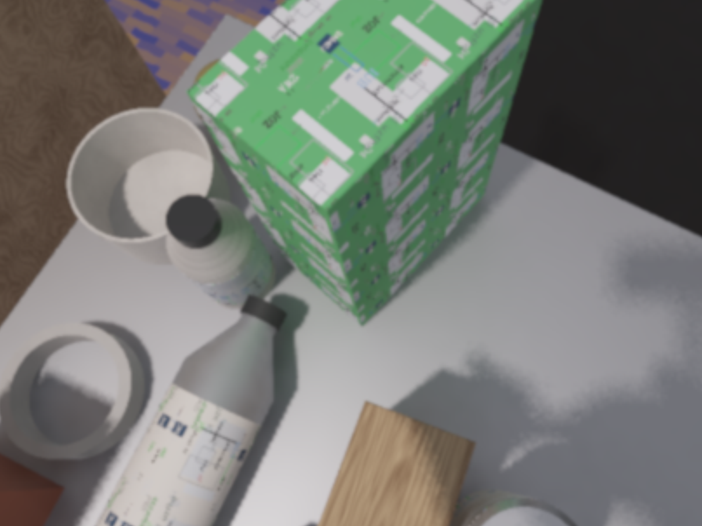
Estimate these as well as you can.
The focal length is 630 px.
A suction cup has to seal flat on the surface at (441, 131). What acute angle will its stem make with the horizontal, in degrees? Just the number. 0
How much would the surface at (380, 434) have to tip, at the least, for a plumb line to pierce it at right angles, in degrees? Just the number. 0
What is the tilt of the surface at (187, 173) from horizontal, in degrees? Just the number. 0
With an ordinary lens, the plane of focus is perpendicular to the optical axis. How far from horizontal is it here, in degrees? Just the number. 19
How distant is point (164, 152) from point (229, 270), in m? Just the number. 0.167
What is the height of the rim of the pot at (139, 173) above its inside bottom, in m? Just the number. 0.055
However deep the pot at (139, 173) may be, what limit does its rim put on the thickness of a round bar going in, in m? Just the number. 0.097
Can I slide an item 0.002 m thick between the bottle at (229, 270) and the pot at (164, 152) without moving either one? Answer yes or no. Yes.
